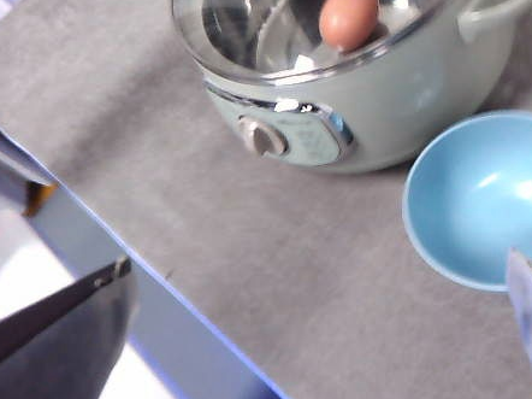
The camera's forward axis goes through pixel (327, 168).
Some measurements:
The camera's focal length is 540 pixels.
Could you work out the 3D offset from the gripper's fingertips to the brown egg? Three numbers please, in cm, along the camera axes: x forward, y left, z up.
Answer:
(28.5, -1.8, 14.9)
